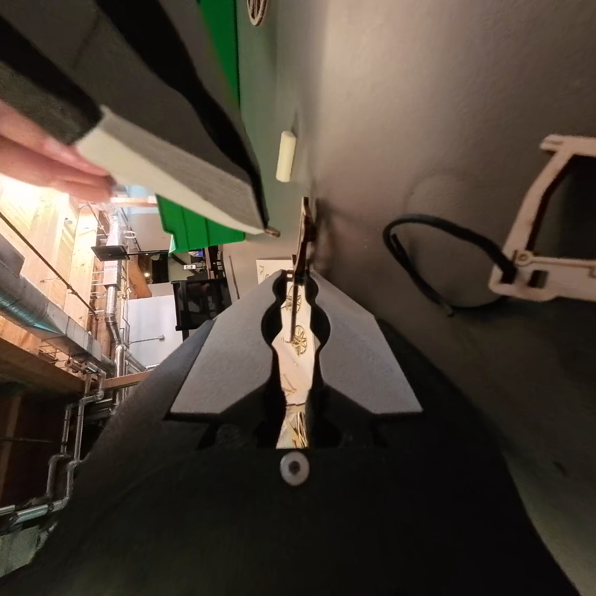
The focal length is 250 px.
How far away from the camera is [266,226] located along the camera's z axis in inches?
4.28

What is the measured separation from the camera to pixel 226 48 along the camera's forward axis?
24.8 cm

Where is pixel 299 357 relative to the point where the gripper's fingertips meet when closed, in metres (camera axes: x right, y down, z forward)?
(0.001, 0.063, 0.048)

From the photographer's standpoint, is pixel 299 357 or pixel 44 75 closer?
pixel 44 75

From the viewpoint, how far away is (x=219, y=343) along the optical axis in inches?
3.33

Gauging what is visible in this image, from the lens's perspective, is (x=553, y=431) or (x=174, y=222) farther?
(x=174, y=222)

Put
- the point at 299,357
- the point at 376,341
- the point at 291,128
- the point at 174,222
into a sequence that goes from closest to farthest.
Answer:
1. the point at 376,341
2. the point at 291,128
3. the point at 299,357
4. the point at 174,222

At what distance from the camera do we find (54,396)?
3891 mm

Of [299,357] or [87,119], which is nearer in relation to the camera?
[87,119]

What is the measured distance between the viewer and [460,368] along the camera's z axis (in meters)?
0.070

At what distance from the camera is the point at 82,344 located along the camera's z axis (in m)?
3.813

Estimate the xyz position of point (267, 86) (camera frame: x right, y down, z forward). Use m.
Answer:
(-0.023, -0.160, 0.189)

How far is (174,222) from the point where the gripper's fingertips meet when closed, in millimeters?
231

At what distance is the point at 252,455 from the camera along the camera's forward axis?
2.05 inches

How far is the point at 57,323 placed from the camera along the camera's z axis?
10.628 ft

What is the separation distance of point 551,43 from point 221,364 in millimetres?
101

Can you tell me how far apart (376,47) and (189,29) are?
0.191 feet

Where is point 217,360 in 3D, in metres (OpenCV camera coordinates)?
(-0.025, 0.020, 0.078)

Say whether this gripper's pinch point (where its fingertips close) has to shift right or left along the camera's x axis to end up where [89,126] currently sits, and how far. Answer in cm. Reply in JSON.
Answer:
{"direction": "left", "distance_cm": 4.1}

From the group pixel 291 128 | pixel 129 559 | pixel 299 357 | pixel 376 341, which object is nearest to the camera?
pixel 129 559

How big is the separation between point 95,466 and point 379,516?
0.059m

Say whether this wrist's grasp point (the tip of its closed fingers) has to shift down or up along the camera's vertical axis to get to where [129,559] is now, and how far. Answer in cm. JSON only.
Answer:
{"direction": "down", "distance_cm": 5.6}

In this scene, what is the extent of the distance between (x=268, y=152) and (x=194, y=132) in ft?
0.521

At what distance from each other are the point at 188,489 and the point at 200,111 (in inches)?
3.90

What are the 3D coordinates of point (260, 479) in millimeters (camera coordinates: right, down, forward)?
(-7, 35, 48)

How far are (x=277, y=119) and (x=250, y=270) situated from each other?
0.209 m

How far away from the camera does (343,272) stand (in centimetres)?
12.2
